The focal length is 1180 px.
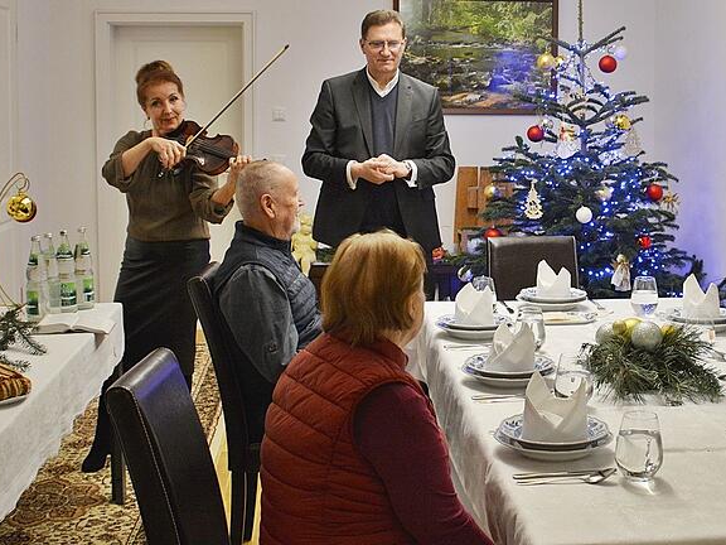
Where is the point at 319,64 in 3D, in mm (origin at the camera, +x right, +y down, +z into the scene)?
(-282, -1347, 7639)

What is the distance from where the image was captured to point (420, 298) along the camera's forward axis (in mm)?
2138

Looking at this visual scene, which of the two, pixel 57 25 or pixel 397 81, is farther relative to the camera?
pixel 57 25

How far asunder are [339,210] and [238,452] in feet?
5.12

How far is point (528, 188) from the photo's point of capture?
240 inches

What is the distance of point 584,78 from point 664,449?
4256 millimetres

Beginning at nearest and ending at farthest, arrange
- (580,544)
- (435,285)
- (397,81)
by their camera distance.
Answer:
(580,544), (397,81), (435,285)

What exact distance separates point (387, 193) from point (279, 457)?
2617 mm

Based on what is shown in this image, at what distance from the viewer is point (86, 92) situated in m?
7.62

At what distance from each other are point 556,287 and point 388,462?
6.60ft

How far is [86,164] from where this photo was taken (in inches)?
302

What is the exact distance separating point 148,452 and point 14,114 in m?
5.48

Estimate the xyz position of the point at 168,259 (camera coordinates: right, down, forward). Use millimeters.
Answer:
(-663, -45, 4009)

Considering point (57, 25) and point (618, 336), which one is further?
point (57, 25)

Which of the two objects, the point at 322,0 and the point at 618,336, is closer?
the point at 618,336

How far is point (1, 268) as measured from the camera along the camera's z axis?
21.5 feet

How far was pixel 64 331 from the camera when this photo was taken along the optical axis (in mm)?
3307

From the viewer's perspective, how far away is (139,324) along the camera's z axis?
13.1ft

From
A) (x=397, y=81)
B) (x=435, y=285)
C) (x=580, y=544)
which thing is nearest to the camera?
(x=580, y=544)

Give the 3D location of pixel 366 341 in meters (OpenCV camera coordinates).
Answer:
(0.01, 0.12, 2.09)

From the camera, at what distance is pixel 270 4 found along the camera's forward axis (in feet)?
24.9

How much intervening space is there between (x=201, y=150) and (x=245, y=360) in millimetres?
1082

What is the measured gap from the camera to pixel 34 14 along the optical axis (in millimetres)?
7269
